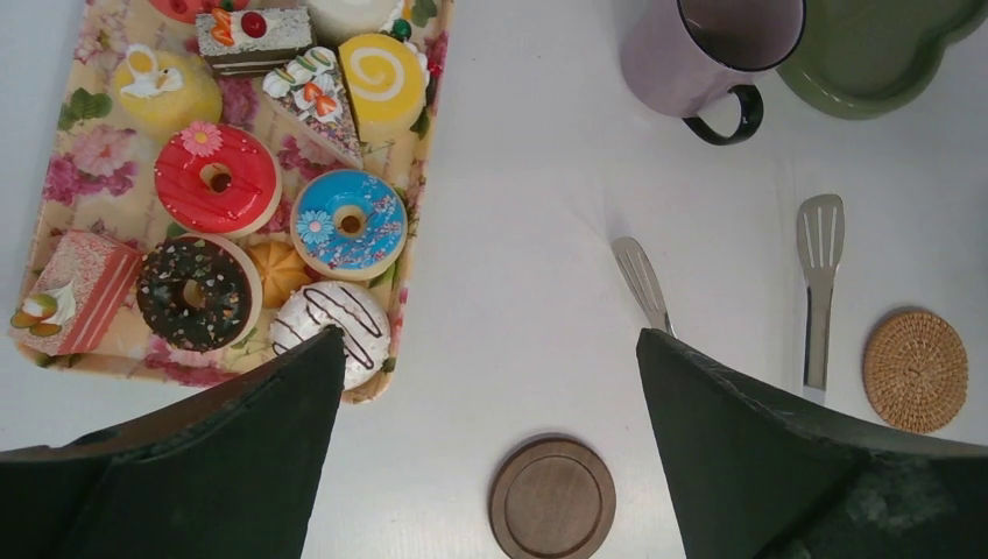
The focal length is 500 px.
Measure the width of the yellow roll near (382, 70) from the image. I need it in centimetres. About 4.7 cm, judging by the image.
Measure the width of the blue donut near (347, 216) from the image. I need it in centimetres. About 6.7 cm, judging by the image.
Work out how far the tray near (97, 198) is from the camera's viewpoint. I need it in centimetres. 30.4 cm or so.
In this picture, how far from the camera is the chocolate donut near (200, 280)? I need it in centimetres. It's about 27.2 cm away.
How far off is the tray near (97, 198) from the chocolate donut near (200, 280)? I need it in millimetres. ~102 mm
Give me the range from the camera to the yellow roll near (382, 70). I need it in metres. Maybe 0.305 m.
